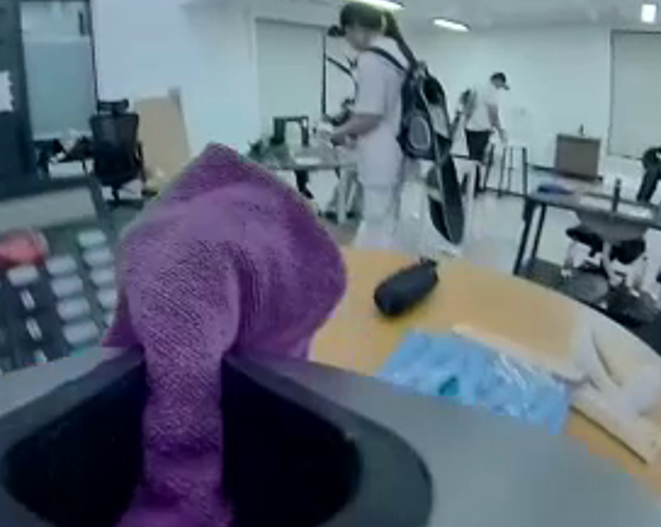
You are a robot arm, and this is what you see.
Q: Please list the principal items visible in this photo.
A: Cloth, calculator, black pouch-like object, blue plastic packet, tables, chairs, people
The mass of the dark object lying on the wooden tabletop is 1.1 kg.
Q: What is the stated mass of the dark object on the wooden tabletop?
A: 1.1 kg
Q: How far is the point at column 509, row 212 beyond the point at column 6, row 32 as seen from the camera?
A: 2.23 m, approximately.
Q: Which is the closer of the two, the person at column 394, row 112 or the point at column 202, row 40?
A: The person at column 394, row 112 is closer to the camera.
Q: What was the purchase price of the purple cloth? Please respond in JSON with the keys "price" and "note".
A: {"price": null, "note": "The purchase price cannot be determined from the photo."}
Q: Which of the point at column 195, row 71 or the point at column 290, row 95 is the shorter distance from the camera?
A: Going with the point at column 195, row 71.
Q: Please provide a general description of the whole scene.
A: The photo shows a bright indoor workspace with white walls, desks and office chairs. In the foreground, a purple cloth is at the gripper, above a wooden-topped table holding several small items. Two people in light-coloured tops are standing in the background.
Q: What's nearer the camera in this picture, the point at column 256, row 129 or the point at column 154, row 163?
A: That's the point at column 154, row 163.
